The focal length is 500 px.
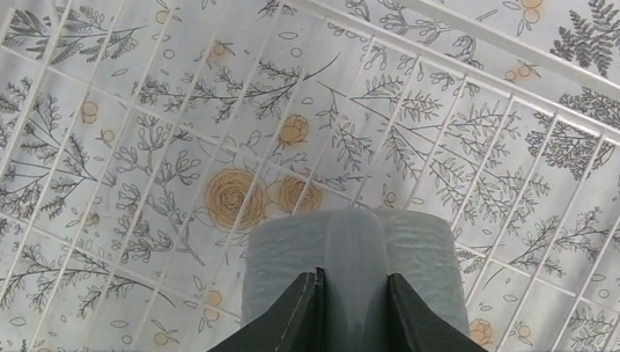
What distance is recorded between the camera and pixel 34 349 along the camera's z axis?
33.4 cm

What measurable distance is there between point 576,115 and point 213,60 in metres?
0.227

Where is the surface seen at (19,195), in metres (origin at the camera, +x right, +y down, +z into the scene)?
(-0.184, 0.013, 0.336)

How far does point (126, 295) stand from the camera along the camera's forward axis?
32.7 cm

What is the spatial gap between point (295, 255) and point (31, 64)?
265 mm

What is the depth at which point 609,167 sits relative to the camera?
0.956 feet

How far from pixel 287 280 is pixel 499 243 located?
0.626ft

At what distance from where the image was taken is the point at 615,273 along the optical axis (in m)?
0.290

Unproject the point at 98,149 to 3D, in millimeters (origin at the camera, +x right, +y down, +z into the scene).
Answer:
(-132, -16, 330)

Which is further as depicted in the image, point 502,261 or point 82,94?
point 82,94

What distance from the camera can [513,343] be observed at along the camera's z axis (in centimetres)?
29.7

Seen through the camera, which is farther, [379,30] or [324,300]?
[379,30]

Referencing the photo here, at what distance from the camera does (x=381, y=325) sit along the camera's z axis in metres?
0.117

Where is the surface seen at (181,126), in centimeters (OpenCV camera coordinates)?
(-7.9, -3.0, 32.4)

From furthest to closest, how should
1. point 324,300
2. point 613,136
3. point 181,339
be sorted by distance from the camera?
point 181,339 → point 613,136 → point 324,300

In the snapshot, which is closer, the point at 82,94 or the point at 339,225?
the point at 339,225

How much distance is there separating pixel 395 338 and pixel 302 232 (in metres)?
0.052

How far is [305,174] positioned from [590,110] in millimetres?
181

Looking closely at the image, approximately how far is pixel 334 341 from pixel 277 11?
0.808ft

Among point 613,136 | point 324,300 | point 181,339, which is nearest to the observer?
point 324,300

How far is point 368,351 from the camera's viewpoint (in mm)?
113

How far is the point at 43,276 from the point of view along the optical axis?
33.4 centimetres

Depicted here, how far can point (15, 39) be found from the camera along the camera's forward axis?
0.337 metres
